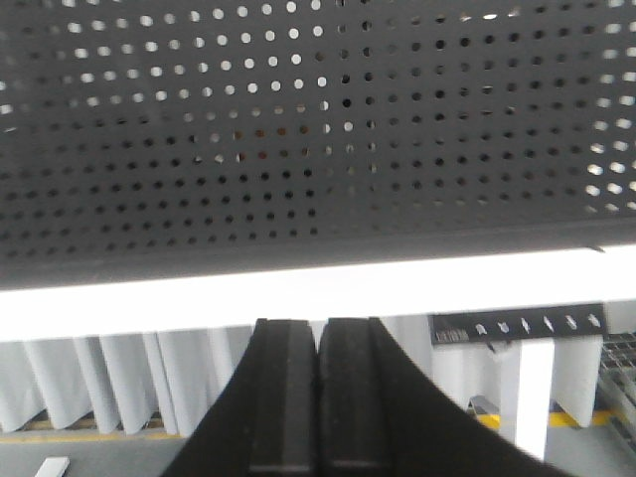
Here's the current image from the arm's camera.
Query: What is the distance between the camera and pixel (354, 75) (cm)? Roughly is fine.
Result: 34 centimetres
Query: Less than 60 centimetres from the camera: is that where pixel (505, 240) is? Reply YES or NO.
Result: YES
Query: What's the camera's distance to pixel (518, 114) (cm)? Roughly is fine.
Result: 35 centimetres
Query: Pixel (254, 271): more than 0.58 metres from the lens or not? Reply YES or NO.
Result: NO
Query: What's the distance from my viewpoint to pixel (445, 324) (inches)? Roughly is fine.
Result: 15 inches
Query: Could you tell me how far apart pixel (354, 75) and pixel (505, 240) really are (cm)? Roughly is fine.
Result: 17 centimetres
